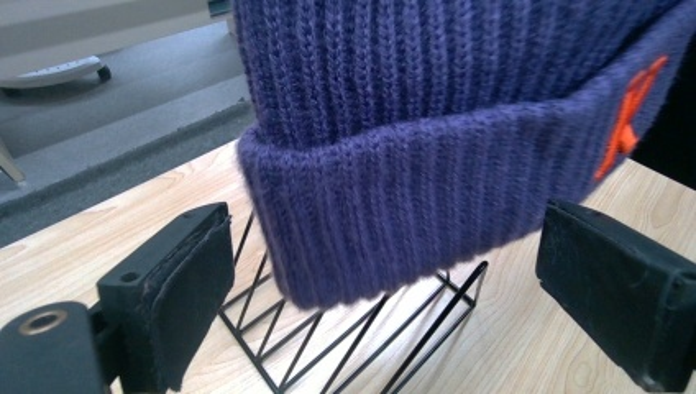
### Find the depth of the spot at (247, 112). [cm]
149 centimeters

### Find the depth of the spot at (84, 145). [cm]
129 centimeters

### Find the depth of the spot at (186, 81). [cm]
160 centimeters

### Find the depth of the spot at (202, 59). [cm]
173 centimeters

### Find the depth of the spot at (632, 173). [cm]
51 centimeters

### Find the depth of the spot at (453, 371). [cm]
31 centimeters

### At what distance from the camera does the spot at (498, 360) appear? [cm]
32 centimeters

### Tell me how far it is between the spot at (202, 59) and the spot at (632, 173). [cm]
178 centimeters

